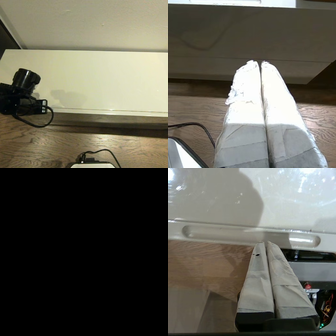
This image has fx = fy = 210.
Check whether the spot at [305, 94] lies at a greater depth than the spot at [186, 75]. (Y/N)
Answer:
Y
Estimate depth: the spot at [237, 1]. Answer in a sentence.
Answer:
The spot at [237, 1] has a depth from the camera of 14.0in.
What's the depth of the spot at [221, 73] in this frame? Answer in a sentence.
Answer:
The estimated depth of the spot at [221, 73] from the camera is 29.4in.
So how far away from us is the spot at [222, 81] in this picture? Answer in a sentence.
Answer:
The estimated depth of the spot at [222, 81] from the camera is 36.8in.
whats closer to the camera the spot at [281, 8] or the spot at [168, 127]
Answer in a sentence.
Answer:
Of the two, the spot at [281, 8] and the spot at [168, 127], the one nearest the camera is the spot at [281, 8].
